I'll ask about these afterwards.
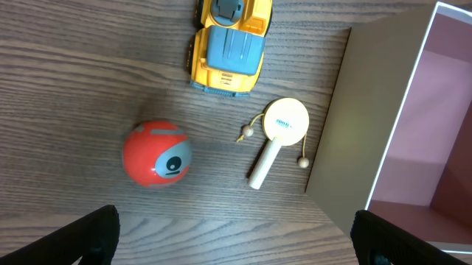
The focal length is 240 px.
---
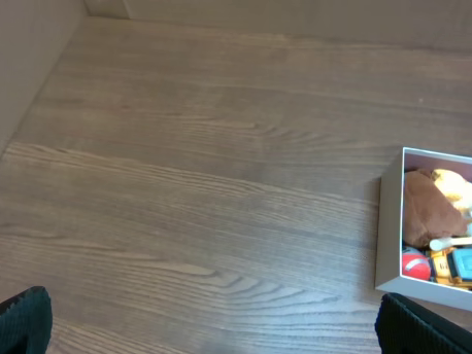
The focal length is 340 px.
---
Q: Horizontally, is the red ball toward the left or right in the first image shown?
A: left
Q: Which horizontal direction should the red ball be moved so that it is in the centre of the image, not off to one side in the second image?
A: left
